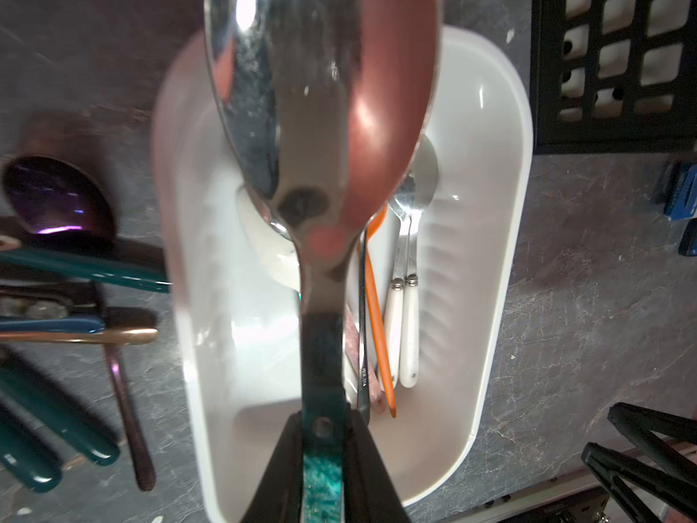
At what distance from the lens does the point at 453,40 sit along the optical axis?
11.9 cm

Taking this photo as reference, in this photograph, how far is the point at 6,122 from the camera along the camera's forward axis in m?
0.121

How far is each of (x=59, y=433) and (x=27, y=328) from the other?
66 millimetres

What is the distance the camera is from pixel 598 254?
29.5 cm

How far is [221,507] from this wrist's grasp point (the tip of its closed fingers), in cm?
10.4

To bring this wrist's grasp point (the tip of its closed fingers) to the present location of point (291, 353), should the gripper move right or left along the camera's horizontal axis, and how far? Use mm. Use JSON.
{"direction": "left", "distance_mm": 33}

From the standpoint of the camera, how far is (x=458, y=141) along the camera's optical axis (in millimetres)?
177

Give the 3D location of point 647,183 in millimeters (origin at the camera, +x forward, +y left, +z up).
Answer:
(290, -272, 67)

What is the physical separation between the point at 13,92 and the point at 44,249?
0.067 m

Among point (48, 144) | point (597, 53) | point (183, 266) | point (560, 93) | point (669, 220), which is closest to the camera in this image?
point (183, 266)

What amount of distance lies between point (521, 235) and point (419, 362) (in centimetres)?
12.9

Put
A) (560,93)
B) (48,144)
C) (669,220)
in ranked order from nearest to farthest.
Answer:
(48,144)
(560,93)
(669,220)

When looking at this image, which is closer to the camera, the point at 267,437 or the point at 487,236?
the point at 487,236

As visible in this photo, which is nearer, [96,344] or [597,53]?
[96,344]

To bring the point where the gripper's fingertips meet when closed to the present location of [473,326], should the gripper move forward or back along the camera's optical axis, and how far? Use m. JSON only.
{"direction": "forward", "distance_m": 0.089}

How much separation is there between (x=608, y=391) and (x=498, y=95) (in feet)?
1.321

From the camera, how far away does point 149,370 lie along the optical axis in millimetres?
175

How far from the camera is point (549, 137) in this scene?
21.3 centimetres

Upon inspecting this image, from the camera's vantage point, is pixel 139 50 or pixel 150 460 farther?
pixel 150 460

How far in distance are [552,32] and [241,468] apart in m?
0.317

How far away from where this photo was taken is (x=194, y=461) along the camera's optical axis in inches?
8.05

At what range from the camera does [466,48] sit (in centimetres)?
12.2

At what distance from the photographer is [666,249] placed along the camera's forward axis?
33.1 centimetres

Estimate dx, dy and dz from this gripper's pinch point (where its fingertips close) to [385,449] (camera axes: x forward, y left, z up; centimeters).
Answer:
(12.1, -3.4, -7.7)

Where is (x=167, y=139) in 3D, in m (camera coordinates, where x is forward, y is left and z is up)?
(0.092, 0.060, 0.038)

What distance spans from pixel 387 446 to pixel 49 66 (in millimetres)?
282

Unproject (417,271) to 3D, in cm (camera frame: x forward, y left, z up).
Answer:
(21.8, -5.0, -0.6)
